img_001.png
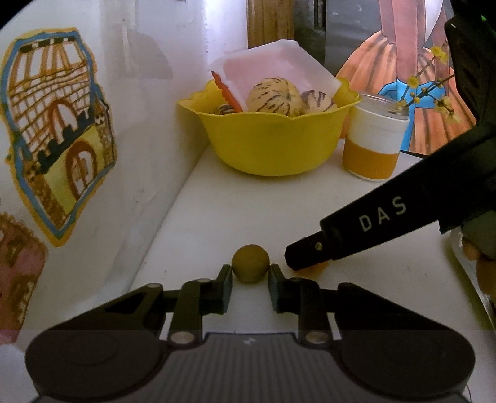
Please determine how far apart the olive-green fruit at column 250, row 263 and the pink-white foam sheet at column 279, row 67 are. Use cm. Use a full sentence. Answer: The olive-green fruit at column 250, row 263 and the pink-white foam sheet at column 279, row 67 sit about 23.0 centimeters from each other.
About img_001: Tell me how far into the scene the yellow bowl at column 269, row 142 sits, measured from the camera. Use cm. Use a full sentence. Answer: The photo places the yellow bowl at column 269, row 142 at a depth of 21.3 centimeters.
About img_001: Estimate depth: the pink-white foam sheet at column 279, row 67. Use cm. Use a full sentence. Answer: The pink-white foam sheet at column 279, row 67 is at a depth of 23.5 centimeters.
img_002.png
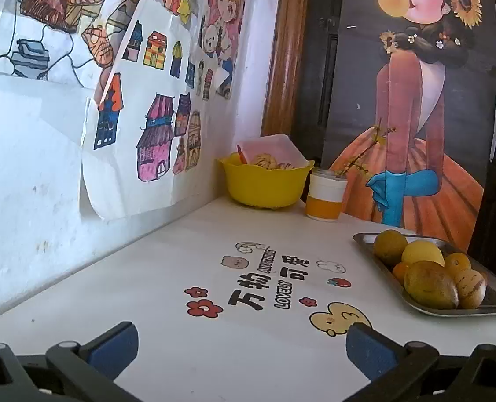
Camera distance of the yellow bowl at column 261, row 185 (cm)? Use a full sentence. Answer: The distance between the lens and the yellow bowl at column 261, row 185 is 66.5 centimeters.
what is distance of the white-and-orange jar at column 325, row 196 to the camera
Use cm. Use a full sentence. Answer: The photo places the white-and-orange jar at column 325, row 196 at a depth of 68.3 centimeters.
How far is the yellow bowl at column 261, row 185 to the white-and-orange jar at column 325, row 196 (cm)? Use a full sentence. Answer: The segment joining the yellow bowl at column 261, row 185 and the white-and-orange jar at column 325, row 196 has a length of 14.0 centimeters.
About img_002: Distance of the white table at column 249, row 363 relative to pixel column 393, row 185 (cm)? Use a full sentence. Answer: The segment joining pixel column 393, row 185 and the white table at column 249, row 363 has a length of 94.7 centimeters.
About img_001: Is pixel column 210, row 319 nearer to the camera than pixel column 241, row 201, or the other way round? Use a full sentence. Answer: Checking pixel column 241, row 201 against pixel column 210, row 319, the one with less depth is pixel column 210, row 319.
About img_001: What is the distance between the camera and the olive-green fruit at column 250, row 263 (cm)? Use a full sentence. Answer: The depth of the olive-green fruit at column 250, row 263 is 15.4 centimeters.
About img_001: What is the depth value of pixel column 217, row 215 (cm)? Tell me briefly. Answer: Pixel column 217, row 215 sits 22.7 centimeters from the camera.
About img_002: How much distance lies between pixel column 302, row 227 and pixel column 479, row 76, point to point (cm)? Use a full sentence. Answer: The segment joining pixel column 302, row 227 and pixel column 479, row 76 has a length of 91.3 centimeters.
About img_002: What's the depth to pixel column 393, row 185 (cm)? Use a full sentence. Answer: The range from the camera to pixel column 393, row 185 is 99.9 centimeters.
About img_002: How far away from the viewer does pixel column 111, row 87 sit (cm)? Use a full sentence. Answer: From where the picture was taken, pixel column 111, row 87 is about 30.0 centimeters away.
